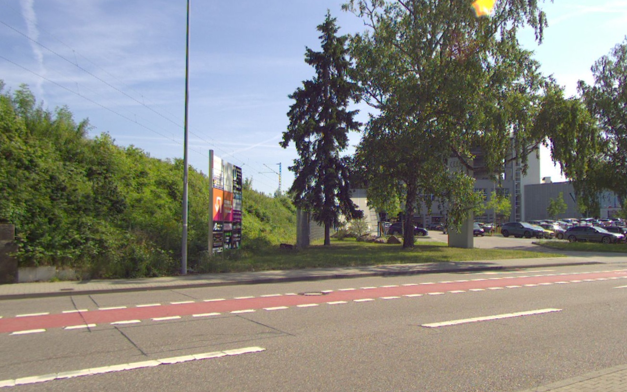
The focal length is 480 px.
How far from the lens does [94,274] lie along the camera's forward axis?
1427 centimetres

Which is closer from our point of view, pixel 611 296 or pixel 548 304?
pixel 548 304

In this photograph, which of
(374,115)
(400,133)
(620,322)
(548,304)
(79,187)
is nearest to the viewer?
(620,322)

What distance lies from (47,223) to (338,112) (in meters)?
19.8

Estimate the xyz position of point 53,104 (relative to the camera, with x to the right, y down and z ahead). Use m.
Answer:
(-13.21, -4.49, 24.53)

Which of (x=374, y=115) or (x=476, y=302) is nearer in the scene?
(x=476, y=302)

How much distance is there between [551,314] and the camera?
7869 millimetres

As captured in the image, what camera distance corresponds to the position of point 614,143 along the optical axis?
34.0 metres

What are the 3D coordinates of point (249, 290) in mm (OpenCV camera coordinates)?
(-1585, 2268, 11807)

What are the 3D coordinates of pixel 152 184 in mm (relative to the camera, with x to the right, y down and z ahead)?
(-9405, -637, 27880)

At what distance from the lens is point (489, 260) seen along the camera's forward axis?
20.3 meters

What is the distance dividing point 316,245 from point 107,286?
603 inches

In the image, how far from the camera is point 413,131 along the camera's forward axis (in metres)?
23.1

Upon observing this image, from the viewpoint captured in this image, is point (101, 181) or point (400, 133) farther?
point (400, 133)

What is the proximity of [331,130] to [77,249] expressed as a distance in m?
17.2

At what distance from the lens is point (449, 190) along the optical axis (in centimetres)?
2857

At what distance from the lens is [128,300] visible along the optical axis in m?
10.6

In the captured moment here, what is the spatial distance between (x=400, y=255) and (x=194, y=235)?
948 cm

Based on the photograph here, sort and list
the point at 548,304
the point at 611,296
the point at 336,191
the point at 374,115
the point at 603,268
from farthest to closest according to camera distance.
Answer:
the point at 336,191 > the point at 374,115 > the point at 603,268 > the point at 611,296 > the point at 548,304

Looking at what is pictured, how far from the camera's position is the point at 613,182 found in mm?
34588

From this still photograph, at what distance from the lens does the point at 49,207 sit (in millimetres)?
14864

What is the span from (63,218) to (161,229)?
4605 mm

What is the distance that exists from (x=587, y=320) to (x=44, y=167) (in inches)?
688
